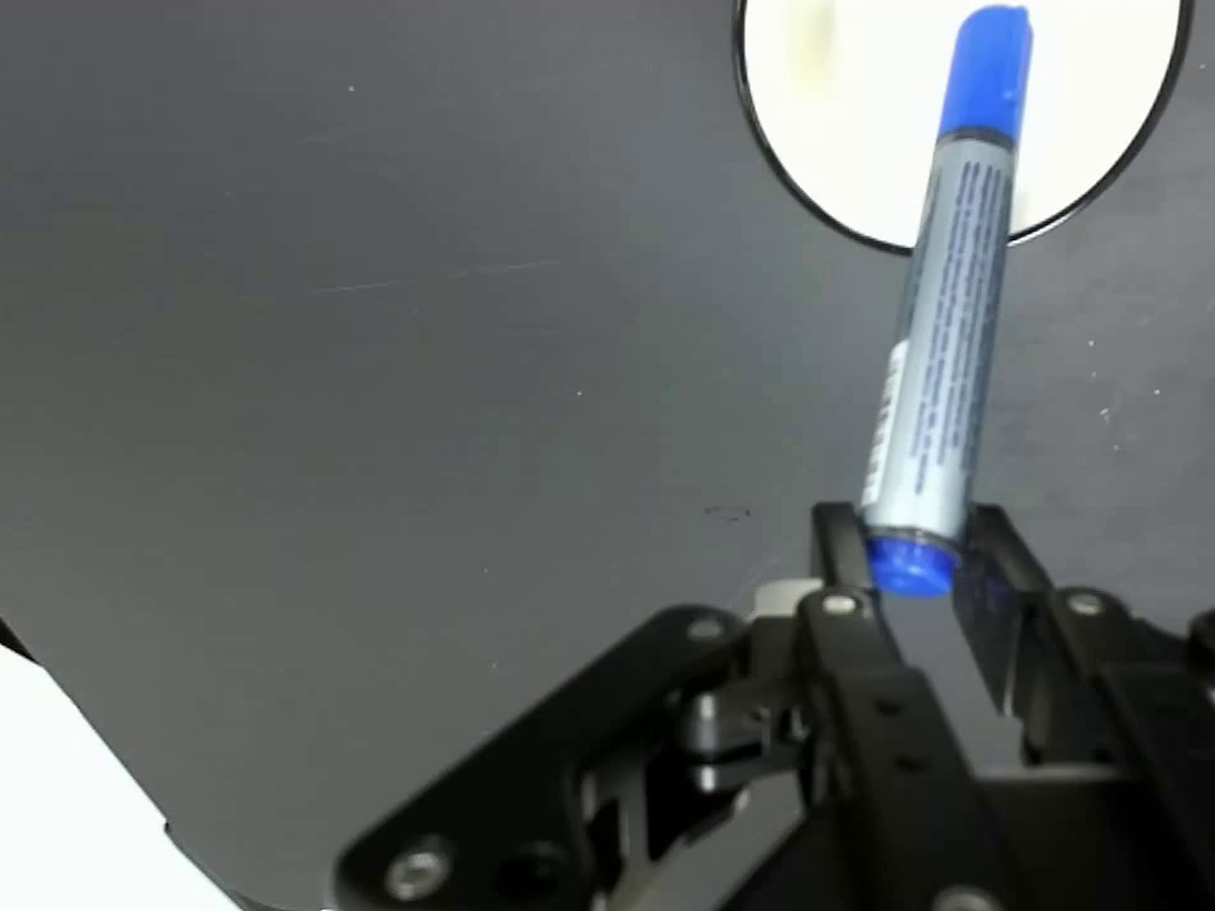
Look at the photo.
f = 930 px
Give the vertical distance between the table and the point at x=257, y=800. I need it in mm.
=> The point at x=257, y=800 is 0 millimetres above the table.
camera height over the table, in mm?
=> The lens's height over the table is 311 millimetres.
